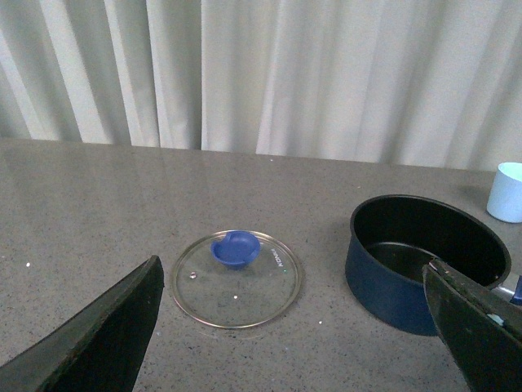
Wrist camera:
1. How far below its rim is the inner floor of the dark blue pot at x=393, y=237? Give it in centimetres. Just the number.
8.1
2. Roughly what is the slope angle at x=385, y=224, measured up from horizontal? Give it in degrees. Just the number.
90
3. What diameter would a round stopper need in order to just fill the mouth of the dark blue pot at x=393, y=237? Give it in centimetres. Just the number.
15.4
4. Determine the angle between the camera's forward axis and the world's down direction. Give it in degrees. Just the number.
59
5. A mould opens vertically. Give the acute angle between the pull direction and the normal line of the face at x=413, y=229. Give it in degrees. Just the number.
88
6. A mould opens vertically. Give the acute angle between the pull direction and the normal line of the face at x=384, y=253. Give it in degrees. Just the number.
5
